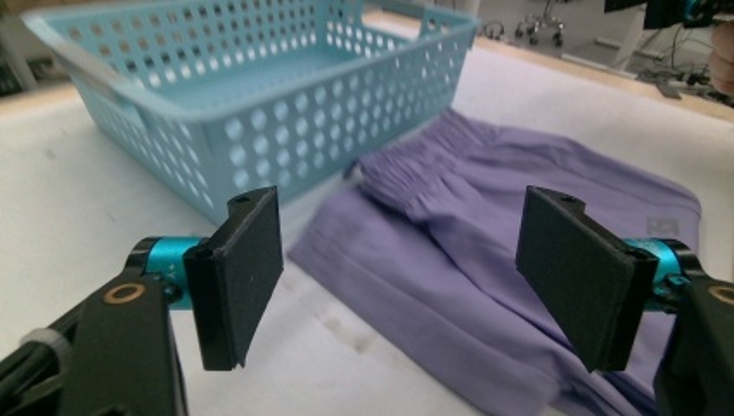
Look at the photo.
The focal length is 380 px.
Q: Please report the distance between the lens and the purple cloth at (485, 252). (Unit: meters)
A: Somewhere near 0.193 m.
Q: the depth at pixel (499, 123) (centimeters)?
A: It's 37.3 cm away.
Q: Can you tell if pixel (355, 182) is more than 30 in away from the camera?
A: No.
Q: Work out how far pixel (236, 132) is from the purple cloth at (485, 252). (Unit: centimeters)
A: Close to 14.0 cm.
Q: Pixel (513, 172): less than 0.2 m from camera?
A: No.
